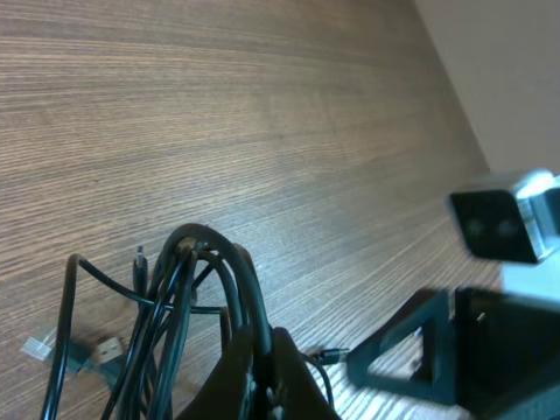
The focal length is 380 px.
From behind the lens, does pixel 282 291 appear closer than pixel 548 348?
No

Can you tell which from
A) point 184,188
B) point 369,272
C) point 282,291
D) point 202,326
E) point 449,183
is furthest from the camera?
point 449,183

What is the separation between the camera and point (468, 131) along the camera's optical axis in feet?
2.54

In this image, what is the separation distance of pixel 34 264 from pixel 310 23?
0.44 metres

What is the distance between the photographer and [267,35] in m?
0.43

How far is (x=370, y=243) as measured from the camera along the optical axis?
0.44 meters

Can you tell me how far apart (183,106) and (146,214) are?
10.5 centimetres

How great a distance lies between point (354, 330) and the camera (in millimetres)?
374

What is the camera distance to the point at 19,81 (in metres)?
0.24

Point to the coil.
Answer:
(184, 280)

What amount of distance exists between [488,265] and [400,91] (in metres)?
0.32

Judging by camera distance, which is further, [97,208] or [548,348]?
[97,208]

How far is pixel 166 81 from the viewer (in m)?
0.32

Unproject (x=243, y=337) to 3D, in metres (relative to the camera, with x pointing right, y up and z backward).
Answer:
(-0.008, -0.028, -0.084)

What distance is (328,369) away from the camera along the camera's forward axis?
13.27 inches

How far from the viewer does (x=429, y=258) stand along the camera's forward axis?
0.52 m

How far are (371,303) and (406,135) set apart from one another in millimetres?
291

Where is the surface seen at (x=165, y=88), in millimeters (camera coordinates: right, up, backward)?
(-96, 102, -313)
